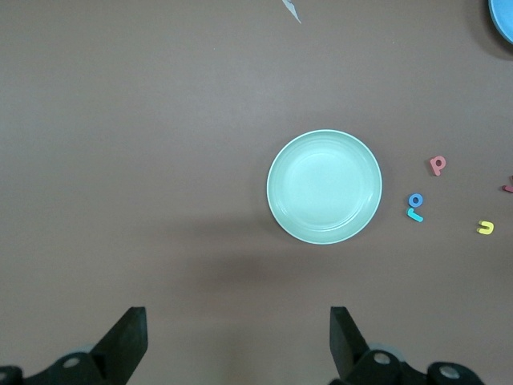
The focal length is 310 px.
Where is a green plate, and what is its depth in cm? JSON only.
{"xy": [325, 184], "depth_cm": 55.0}
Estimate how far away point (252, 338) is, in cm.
59.7
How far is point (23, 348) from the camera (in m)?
0.596
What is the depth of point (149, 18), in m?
0.510
